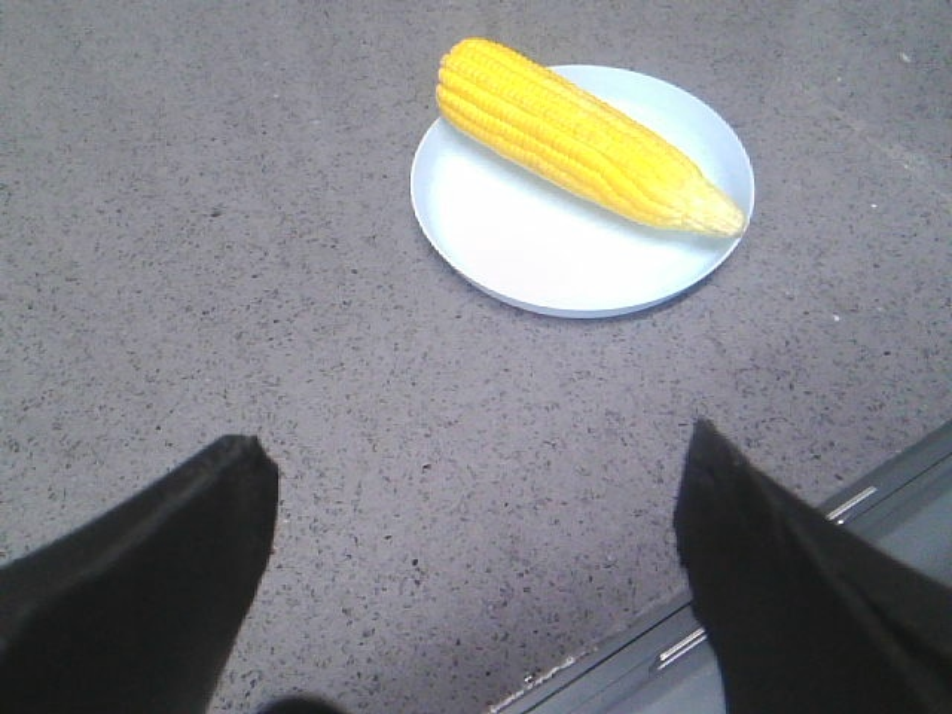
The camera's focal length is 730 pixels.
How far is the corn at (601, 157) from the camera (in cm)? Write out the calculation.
Real size ≈ 17.8 cm
Opposite edges: (441, 62), (733, 236)
Size in the image = √((733 − 441)² + (236 − 62)²) = 340 px
Depth = focal length × real size ÷ size in the image = 730 × 17.8 ÷ 340 = 38.2 cm
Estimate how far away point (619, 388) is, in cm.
33.9
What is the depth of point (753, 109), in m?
0.44
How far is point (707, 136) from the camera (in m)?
0.41
